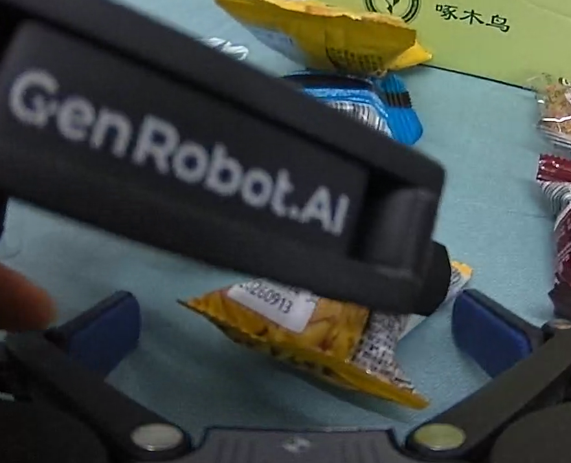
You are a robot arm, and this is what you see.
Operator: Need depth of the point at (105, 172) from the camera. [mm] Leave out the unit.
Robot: 40
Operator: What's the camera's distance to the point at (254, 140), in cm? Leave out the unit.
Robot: 4.5
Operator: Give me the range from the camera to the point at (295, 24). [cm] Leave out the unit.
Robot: 20.0
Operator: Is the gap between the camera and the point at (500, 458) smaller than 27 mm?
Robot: Nope.
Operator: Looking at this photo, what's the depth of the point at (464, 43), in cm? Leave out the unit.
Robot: 26.3
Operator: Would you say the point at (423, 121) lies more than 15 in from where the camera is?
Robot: Nope.
